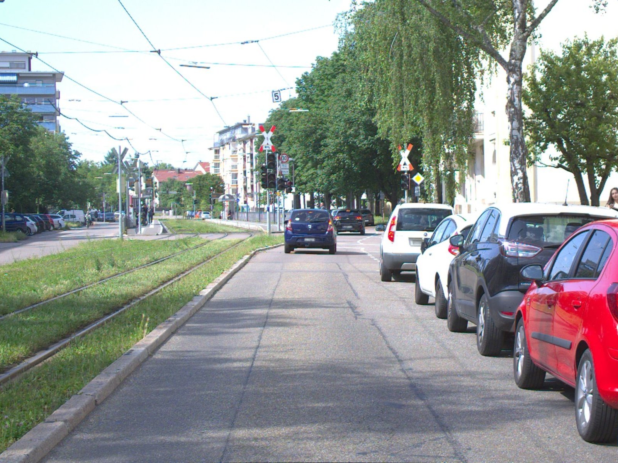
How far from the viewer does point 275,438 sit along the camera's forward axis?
8.70 m

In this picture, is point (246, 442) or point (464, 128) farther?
point (464, 128)

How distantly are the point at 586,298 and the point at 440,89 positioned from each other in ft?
95.9

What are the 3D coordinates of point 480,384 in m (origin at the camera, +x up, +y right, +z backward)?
(-1.32, 1.49, -11.49)

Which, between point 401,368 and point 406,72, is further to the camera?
point 406,72

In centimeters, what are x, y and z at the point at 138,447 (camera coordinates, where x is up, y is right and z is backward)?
(-135, -107, -831)

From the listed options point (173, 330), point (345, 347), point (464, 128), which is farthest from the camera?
point (464, 128)

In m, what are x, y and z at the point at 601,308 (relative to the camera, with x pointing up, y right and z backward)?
(-0.51, 1.93, -8.75)

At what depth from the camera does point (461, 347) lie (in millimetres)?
14528

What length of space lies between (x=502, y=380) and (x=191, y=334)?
4830 mm

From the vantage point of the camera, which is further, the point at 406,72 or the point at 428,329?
the point at 406,72

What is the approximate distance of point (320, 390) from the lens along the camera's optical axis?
428 inches

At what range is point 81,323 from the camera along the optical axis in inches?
657

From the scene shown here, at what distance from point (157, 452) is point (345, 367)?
4.49 metres

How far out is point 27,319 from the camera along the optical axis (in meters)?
17.4

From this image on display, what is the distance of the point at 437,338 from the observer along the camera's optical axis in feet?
51.1

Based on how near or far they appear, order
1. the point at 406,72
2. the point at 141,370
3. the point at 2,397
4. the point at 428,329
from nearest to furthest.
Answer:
the point at 2,397 < the point at 141,370 < the point at 428,329 < the point at 406,72

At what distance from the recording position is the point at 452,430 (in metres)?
9.19

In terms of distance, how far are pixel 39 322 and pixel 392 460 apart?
9904 mm

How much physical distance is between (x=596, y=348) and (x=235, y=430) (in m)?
2.45

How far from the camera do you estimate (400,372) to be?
12.2 meters

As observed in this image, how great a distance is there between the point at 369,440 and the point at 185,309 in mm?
10193

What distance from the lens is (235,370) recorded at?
12128 mm
